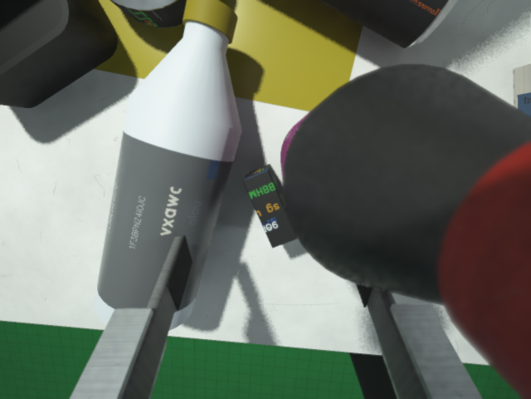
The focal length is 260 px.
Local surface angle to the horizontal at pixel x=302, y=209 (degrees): 64
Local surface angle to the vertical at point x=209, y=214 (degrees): 24
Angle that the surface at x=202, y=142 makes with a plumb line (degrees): 55
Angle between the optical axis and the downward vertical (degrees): 13
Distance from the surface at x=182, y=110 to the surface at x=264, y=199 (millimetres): 74
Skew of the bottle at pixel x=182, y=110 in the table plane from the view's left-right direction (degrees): 73
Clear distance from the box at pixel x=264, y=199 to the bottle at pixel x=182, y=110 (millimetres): 9
